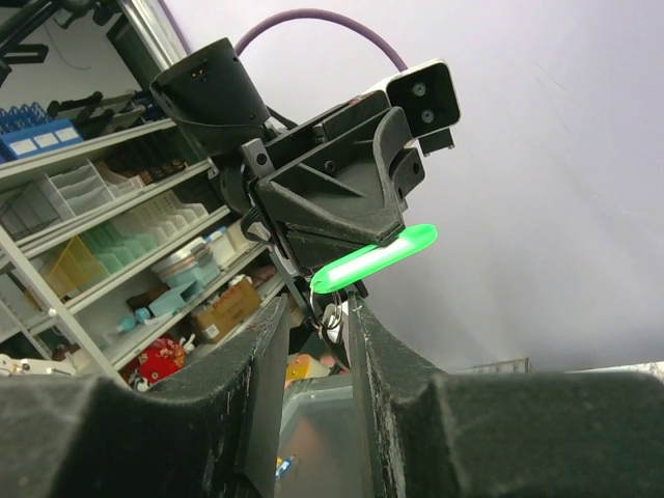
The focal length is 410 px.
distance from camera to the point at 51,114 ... 2.01 metres
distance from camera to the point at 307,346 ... 2.66 metres
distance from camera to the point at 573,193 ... 0.53 metres
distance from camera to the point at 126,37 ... 2.68 metres
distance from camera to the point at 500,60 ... 0.49 metres
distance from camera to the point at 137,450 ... 0.04 metres
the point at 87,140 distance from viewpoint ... 2.02 metres
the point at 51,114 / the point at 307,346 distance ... 1.91 metres
